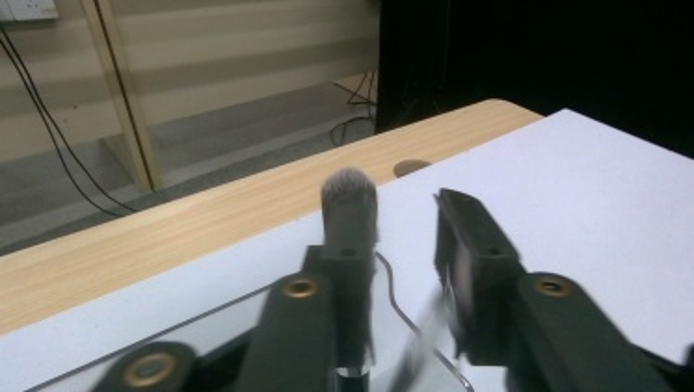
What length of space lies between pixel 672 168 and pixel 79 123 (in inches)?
52.71

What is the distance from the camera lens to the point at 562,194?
352 millimetres

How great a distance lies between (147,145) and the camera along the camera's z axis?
133.5cm

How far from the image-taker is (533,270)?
274 mm

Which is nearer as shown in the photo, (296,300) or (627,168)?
(296,300)

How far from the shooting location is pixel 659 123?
2.964ft

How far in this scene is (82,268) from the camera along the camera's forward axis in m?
0.29

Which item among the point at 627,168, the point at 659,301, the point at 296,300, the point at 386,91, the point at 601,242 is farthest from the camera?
the point at 386,91

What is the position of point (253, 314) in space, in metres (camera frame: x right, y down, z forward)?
(-0.053, 0.069, 0.234)

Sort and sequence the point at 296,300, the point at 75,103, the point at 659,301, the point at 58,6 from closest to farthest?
the point at 296,300, the point at 659,301, the point at 58,6, the point at 75,103

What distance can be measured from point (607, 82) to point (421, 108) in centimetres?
61.7

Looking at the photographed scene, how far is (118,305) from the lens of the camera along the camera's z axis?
0.775 ft

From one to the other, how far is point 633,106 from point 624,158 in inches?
26.82

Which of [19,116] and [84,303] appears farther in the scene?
[19,116]

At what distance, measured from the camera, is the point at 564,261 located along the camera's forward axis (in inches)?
11.14

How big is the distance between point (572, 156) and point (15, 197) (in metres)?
1.63

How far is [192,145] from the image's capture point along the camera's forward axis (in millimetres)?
1685

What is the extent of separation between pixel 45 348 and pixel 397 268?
200mm

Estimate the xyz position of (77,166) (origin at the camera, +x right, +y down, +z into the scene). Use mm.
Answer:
(-974, -107, 1497)

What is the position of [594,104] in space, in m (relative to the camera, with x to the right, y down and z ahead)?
(0.637, -0.235, 1.007)

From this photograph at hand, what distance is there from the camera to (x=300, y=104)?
206.9cm

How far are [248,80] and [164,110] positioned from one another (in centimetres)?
30.3

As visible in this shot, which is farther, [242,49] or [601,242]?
[242,49]
